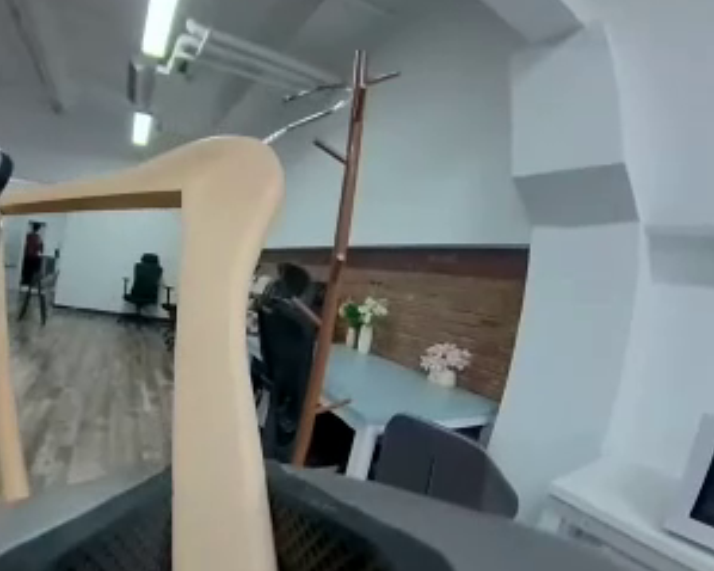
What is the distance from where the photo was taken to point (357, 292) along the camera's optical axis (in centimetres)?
251.3

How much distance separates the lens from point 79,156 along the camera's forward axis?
4036 millimetres

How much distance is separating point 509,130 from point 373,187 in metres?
0.946

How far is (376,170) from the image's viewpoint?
2.346 metres

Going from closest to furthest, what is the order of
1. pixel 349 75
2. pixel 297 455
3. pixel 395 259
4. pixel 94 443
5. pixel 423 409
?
pixel 297 455 < pixel 423 409 < pixel 94 443 < pixel 395 259 < pixel 349 75

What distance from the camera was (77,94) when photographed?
139.27 inches

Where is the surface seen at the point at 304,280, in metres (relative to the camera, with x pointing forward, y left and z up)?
(1.373, 0.196, 0.018)

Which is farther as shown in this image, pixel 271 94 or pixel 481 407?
pixel 271 94

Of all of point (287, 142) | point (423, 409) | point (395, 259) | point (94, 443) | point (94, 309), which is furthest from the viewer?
point (94, 309)

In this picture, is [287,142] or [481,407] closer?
[481,407]

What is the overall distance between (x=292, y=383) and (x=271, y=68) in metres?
2.392

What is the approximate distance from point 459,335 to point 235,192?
1.807 meters

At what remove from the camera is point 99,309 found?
453.1 cm

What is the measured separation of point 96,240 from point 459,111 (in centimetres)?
511.6

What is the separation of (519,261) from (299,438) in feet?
4.095

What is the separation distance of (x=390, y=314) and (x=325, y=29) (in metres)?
2.182

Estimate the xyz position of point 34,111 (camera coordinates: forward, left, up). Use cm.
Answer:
(348.4, 441.9, 265.2)

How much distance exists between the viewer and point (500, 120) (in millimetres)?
1645

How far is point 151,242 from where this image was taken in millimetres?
4988

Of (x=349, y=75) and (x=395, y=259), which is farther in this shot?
(x=349, y=75)

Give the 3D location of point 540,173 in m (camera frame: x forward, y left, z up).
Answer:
(1.245, -0.644, 0.372)

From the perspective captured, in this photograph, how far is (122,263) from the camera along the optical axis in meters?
4.732

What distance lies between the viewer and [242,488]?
0.301ft
